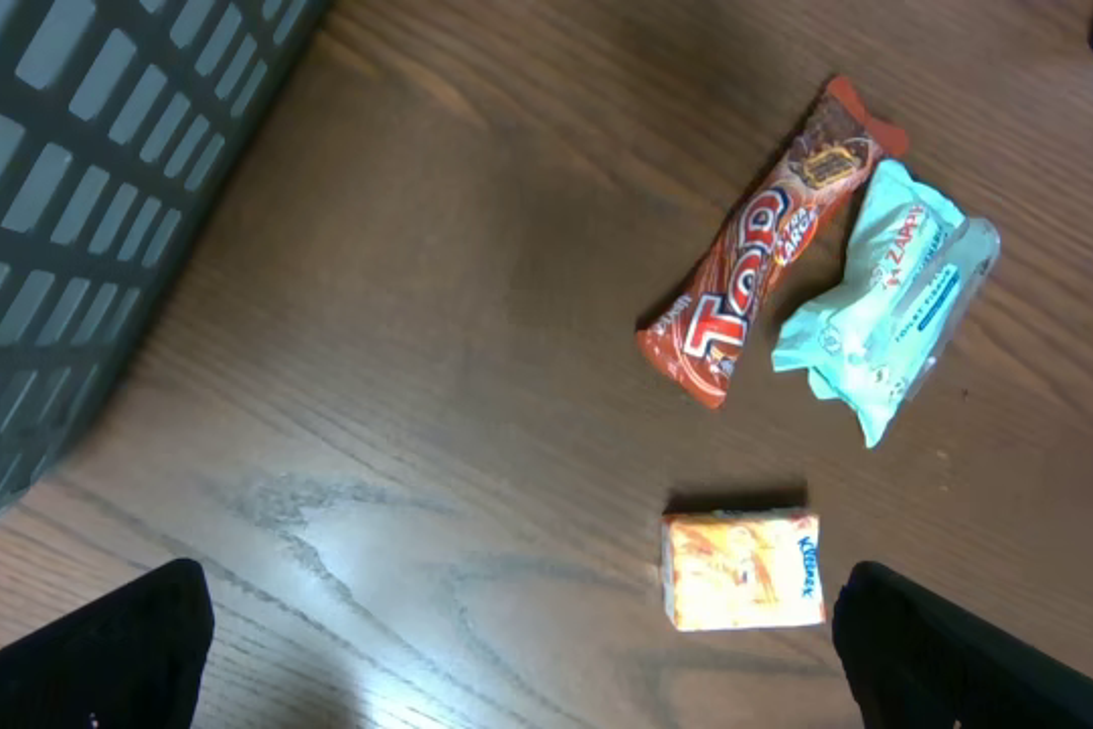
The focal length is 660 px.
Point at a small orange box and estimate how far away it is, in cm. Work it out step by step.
Pixel: (739, 559)
Edge pixels: (665, 573), (816, 566)
Size in the image = √((816 - 665)² + (573 - 566)²) = 151 px
Real size ≈ 7.1 cm
Distance from the camera = focal length × real size / size in the image = 660 × 7.1 / 151 = 31.0 cm
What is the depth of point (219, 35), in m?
0.23
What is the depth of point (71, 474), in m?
0.32
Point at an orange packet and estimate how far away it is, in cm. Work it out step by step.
Pixel: (693, 341)
Edge pixels: (672, 377), (871, 117)
Size in the image = √((871 - 672)² + (377 - 117)²) = 327 px
Real size ≈ 16.8 cm
Distance from the camera = focal length × real size / size in the image = 660 × 16.8 / 327 = 33.9 cm
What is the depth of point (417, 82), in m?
0.33
